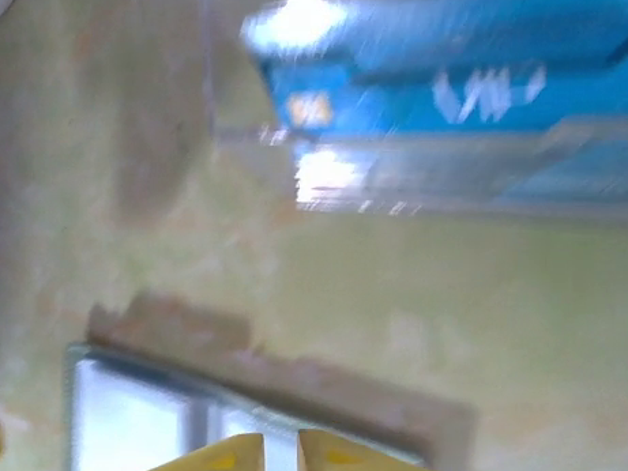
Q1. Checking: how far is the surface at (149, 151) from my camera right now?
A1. around 8.0 inches

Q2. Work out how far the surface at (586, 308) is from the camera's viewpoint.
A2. around 5.4 inches

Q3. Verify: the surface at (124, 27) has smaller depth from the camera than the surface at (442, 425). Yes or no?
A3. no

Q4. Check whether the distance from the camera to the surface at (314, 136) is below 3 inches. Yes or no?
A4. no

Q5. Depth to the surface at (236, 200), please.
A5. around 7.3 inches

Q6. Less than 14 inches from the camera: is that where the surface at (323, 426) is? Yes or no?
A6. yes

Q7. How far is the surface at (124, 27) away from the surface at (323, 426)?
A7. around 6.6 inches

